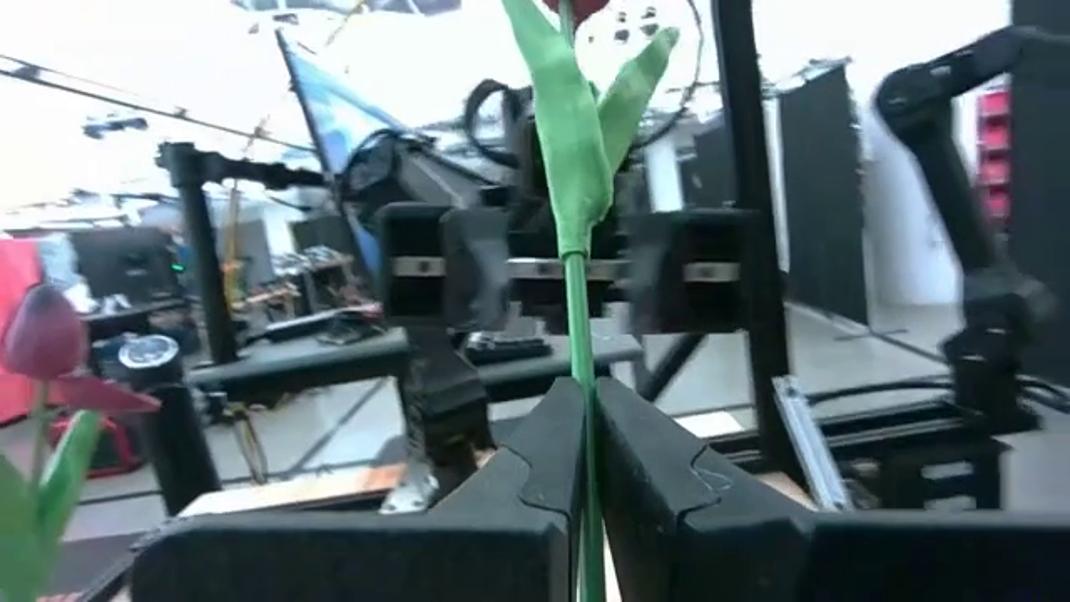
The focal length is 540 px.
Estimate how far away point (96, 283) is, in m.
3.325
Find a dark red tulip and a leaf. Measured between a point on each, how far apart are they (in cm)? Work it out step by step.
Dark red tulip: pixel (42, 340), depth ~ 25.4 cm
Leaf: pixel (565, 109), depth ~ 12.9 cm
Gap across the image ~ 25.1 cm
Depth gap = 25.4 - 12.9 = 12.5 cm
Total distance = sqrt(gap across the image**2 + depth gap**2) = sqrt(25.1**2 + 12.5**2) = 28.0 cm
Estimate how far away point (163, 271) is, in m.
3.631
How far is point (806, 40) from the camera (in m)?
3.716
